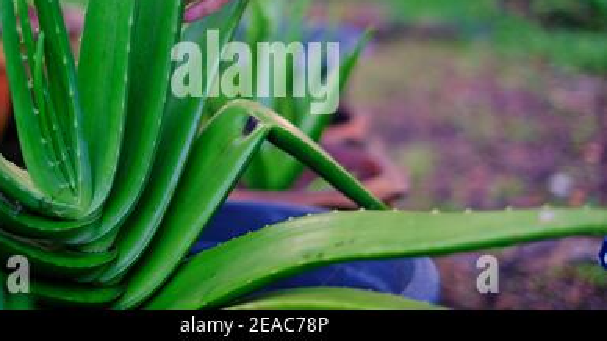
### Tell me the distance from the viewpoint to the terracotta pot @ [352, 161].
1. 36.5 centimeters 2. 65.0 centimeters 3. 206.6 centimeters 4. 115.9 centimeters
3. 206.6 centimeters

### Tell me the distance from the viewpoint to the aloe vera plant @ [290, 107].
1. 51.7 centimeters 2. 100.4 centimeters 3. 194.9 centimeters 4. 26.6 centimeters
3. 194.9 centimeters

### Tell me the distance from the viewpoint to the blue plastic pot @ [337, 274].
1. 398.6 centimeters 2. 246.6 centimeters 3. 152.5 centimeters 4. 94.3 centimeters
3. 152.5 centimeters

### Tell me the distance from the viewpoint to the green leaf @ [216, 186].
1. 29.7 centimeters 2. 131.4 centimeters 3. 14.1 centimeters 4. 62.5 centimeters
2. 131.4 centimeters

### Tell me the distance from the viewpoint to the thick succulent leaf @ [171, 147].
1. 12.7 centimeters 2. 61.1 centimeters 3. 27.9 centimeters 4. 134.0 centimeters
4. 134.0 centimeters

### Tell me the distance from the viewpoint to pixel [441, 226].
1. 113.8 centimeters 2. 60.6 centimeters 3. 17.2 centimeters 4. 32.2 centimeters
1. 113.8 centimeters

